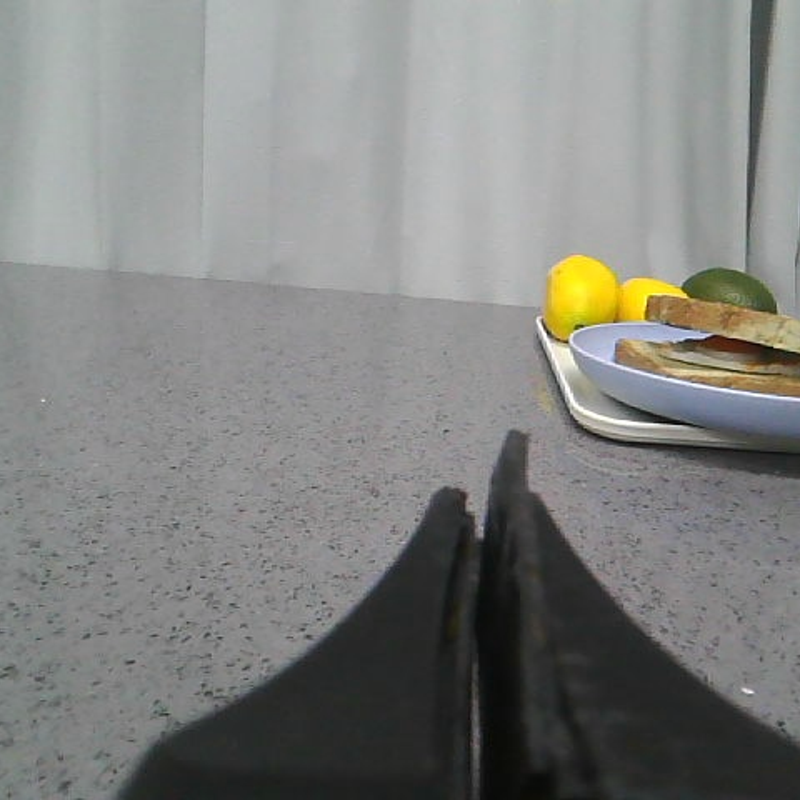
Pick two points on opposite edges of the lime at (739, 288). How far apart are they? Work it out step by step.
True size ≈ 7.0 cm
Opposite edges: (687, 278), (772, 295)
Size in the image = √((772 - 687)² + (295 - 278)²) = 87 px
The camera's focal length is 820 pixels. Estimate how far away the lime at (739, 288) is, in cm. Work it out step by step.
Distance from the camera = focal length × true size / size in the image = 820 × 7.0 / 87 = 66.0 cm
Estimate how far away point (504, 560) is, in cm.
10.3
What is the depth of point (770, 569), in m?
0.35
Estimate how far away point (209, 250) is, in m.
0.77
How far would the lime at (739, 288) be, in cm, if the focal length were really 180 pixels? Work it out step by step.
Distance from the camera = focal length × true size / size in the image = 180 × 7.0 / 87 = 14.5 cm
